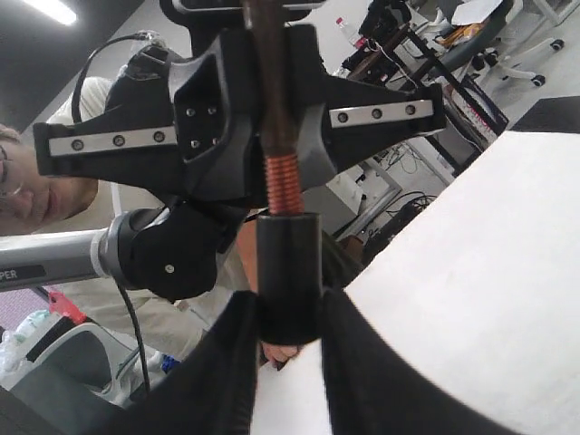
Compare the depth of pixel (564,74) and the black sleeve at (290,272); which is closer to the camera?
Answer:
black sleeve at (290,272)
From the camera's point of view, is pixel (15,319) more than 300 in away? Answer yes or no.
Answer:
No
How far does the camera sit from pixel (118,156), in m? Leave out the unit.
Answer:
0.171
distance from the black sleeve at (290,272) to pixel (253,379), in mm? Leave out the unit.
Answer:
26
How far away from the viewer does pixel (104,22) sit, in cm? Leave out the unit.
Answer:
465.9
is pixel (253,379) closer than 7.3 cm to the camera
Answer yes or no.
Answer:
No
